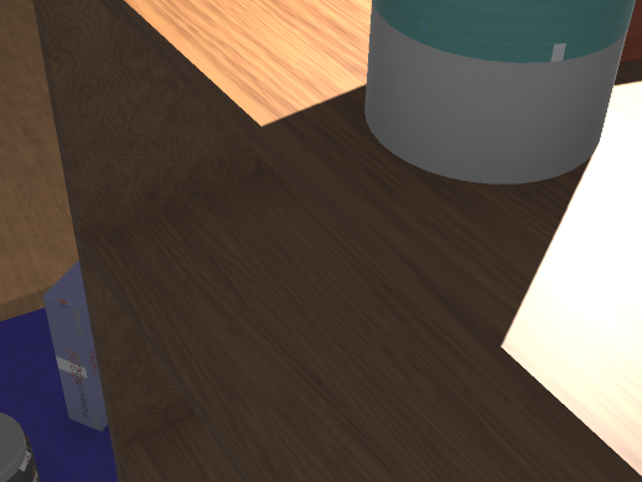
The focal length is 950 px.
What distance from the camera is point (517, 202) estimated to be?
27.4 cm

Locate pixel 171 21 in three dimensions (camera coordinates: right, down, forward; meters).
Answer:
(-0.056, -0.082, 0.356)

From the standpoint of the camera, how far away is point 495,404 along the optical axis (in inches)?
18.62

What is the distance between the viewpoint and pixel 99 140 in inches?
20.96

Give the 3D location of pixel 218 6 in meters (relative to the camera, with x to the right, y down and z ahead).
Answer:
(-0.039, -0.090, 0.367)

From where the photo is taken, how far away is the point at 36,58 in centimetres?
282.7

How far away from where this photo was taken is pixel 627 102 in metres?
0.319

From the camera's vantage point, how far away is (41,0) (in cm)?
46.8

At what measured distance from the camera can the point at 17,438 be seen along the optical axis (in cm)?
83.4

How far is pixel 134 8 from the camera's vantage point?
364 millimetres

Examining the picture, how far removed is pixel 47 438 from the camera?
0.955m
